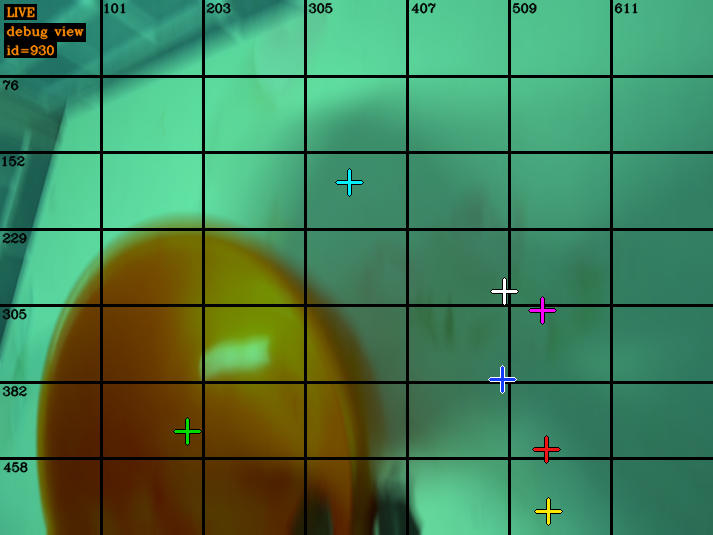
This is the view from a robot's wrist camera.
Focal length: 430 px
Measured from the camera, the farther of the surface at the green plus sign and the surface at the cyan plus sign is the surface at the cyan plus sign.
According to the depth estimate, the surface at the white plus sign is 0.135m from the camera.
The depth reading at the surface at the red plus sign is 0.119m.
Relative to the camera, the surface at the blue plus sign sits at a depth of 0.129m.
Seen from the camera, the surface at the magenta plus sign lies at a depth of 0.127m.
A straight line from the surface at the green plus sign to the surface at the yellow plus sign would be 0.103m long.
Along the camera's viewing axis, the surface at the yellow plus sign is 0.115m out.
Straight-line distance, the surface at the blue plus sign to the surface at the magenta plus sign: 0.022m.
